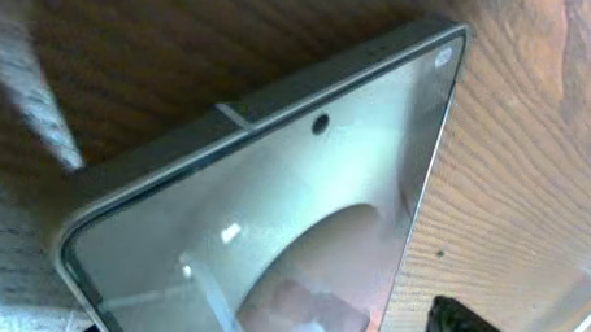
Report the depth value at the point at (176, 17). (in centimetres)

6.1 cm, roughly.

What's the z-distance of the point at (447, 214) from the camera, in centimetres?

The depth is 15.2 cm.

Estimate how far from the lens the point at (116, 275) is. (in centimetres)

Approximately 6.2 cm.

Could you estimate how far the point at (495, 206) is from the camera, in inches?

6.8 in.

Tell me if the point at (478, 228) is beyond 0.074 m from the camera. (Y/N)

Y.

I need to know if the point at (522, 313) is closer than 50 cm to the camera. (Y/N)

Y.

